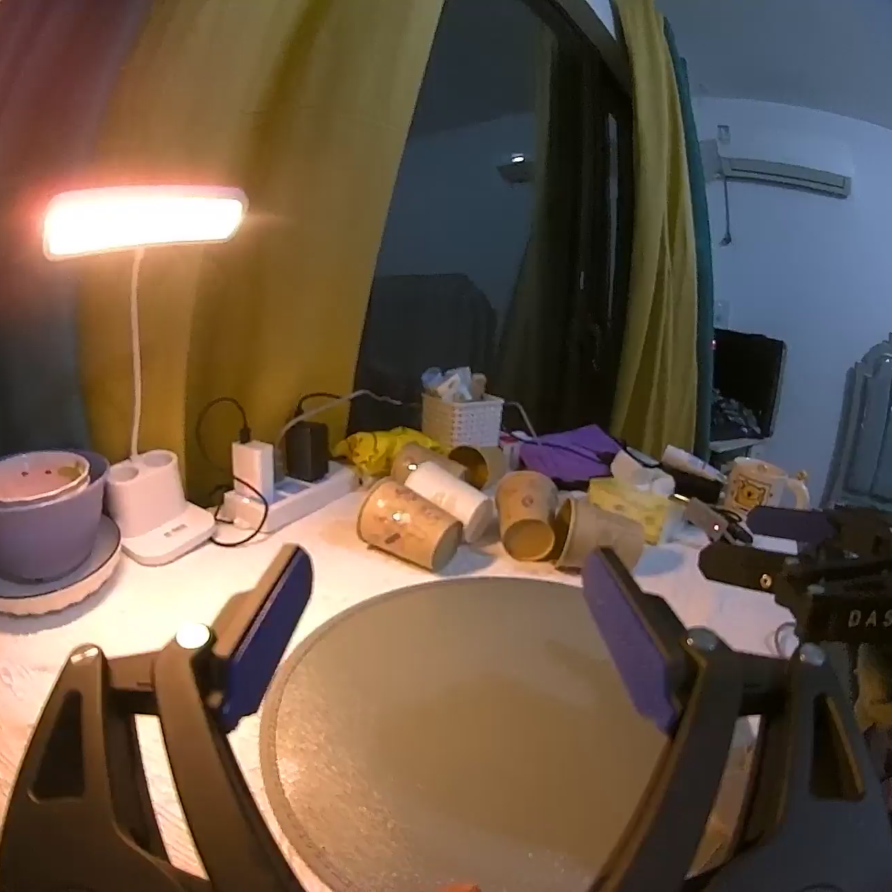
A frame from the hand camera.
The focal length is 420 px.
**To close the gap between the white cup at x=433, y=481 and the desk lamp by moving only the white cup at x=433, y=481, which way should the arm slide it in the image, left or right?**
Left.

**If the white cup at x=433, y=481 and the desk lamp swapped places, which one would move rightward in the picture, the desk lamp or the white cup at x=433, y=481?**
The desk lamp.

